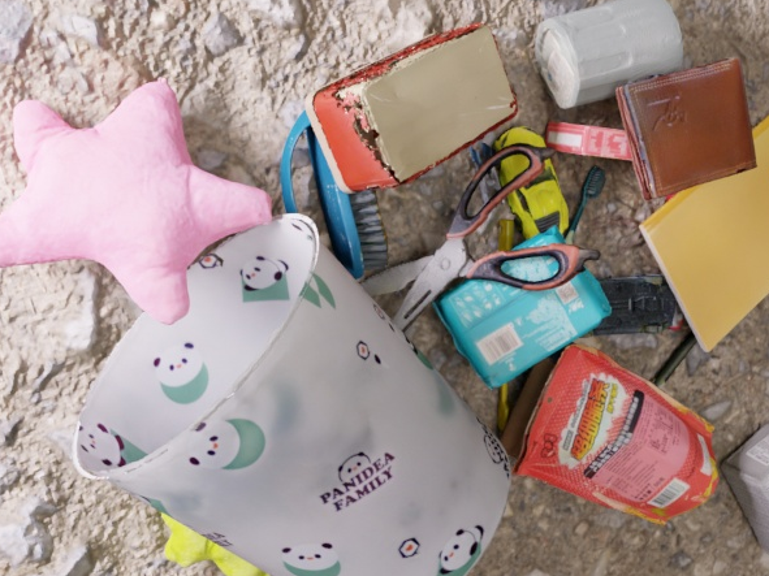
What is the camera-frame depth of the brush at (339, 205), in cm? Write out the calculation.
Edge pixels: (283, 146), (386, 266)
Real span across the view ≈ 12.5 cm
Span in the image = √((386 − 283)² + (266 − 146)²) = 158 px
Focal length ≈ 1190 px
Depth = focal length × real span ÷ span in the image = 1190 × 12.5 ÷ 158 = 94.1 cm
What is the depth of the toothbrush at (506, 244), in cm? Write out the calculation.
Edge pixels: (506, 218), (505, 427)
Real span across the view ≈ 18.6 cm
Span in the image = √((506 − 505)² + (427 − 218)²) = 209 px
Depth = focal length × real span ÷ span in the image = 1190 × 18.6 ÷ 209 = 105.9 cm
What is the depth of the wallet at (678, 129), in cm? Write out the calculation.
Edge pixels: (629, 143), (749, 115)
Real span across the view ≈ 10.5 cm
Span in the image = √((749 − 629)² + (143 − 115)²) = 123 px
Depth = focal length × real span ÷ span in the image = 1190 × 10.5 ÷ 123 = 101.6 cm
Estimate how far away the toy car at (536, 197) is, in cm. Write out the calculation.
Edge pixels: (509, 128), (546, 231)
Real span across the view ≈ 9.6 cm
Span in the image = √((546 − 509)² + (231 − 128)²) = 109 px
Depth = focal length × real span ÷ span in the image = 1190 × 9.6 ÷ 109 = 104.8 cm
